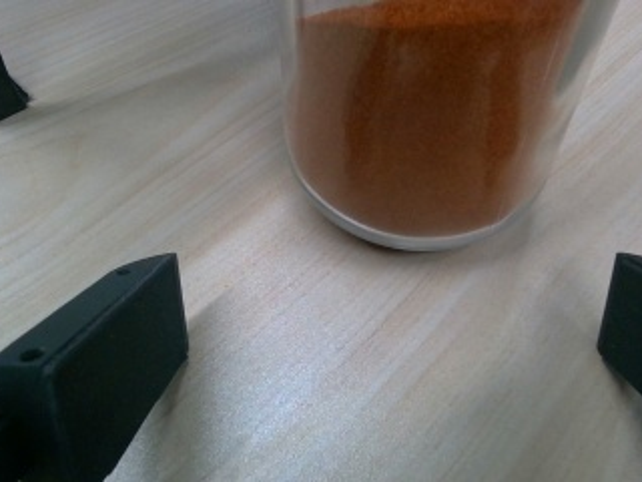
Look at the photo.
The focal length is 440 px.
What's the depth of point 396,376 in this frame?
about 0.123 meters
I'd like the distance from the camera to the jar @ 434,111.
about 0.100 meters
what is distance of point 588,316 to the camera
about 0.129 meters
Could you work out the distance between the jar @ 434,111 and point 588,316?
about 0.083 meters
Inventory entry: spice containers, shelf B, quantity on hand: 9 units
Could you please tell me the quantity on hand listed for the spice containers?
The listed quantity on hand is 9 units.
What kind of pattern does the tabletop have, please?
It has a streaky wood-grain pattern.
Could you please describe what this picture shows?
A clear container partly filled with reddish-orange powder stands on a pale wood-grain surface, with dark gripper fingers visible at the edges.
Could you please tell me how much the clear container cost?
I'm afraid the photo can't tell me its price.
